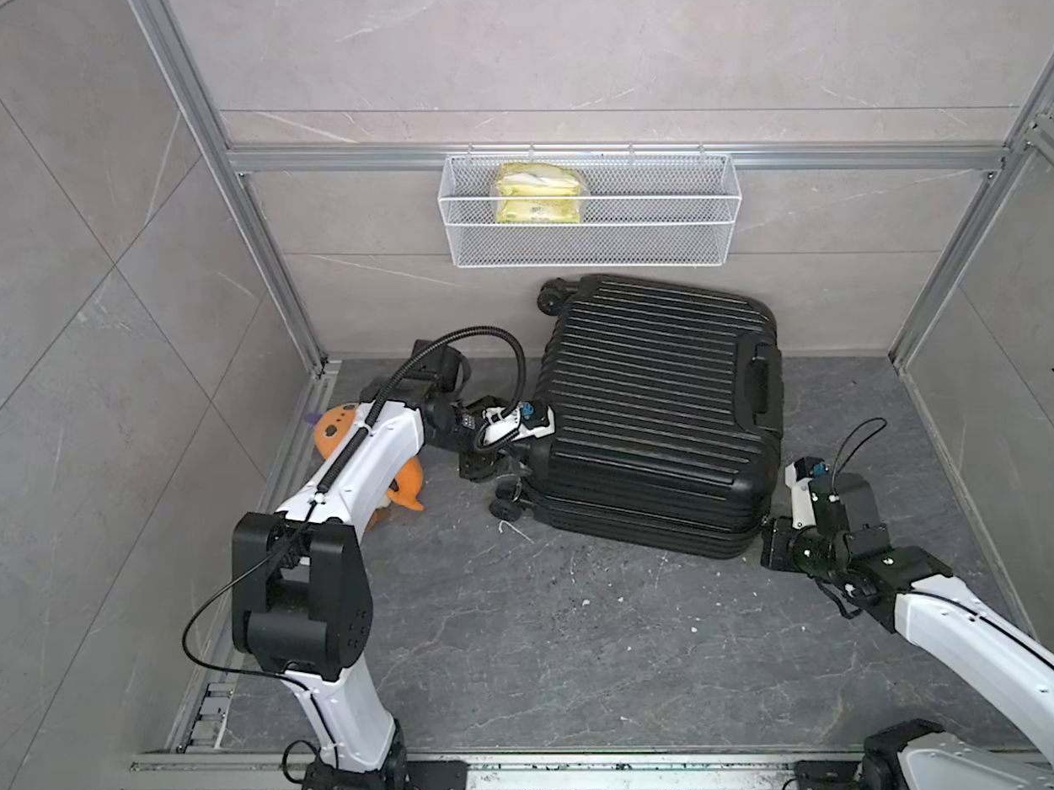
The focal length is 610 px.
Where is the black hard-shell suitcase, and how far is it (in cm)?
(661, 406), 88.6 cm
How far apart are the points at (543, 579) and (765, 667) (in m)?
0.34
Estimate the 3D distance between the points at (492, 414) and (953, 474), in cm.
87.3
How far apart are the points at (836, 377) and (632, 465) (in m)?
0.59
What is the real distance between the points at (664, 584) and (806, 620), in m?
0.21
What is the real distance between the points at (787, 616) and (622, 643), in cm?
24.8
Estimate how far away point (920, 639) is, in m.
0.57
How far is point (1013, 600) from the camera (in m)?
0.97
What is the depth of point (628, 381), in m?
0.91
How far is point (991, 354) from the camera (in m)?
1.02
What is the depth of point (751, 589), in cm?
92.5
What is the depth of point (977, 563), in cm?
95.6
